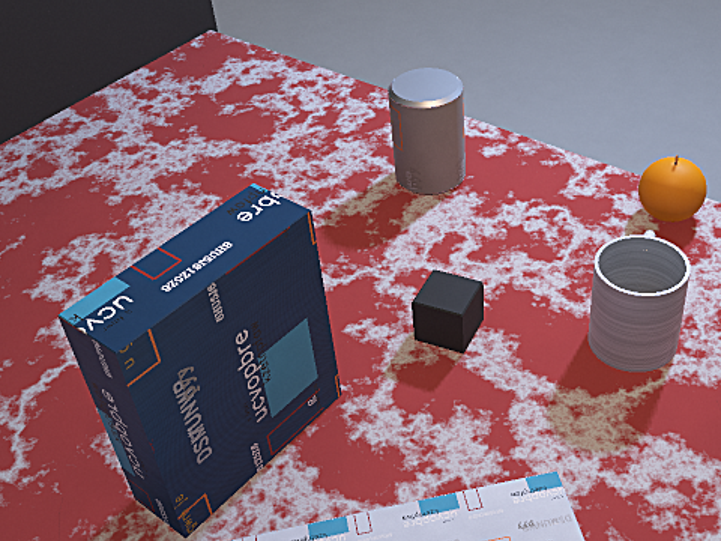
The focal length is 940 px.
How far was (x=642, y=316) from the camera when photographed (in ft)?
2.351

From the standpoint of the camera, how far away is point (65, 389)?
808 millimetres

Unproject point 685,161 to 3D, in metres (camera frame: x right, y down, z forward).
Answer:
(0.307, -0.103, 0.874)

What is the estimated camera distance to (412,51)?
2.879 metres

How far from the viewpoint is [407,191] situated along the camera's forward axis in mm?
977

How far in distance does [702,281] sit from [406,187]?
1.016ft

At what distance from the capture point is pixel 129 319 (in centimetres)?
58.1

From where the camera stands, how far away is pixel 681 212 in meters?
0.867

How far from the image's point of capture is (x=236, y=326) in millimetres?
635

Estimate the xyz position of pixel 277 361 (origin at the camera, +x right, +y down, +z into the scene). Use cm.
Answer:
(-6.0, 6.5, 68.5)

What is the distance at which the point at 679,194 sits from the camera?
0.858 m

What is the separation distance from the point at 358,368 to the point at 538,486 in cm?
21.9

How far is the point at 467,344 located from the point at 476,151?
30.0 centimetres

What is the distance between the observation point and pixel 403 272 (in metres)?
0.880

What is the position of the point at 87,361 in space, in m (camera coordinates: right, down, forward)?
(-0.170, 0.057, 0.603)
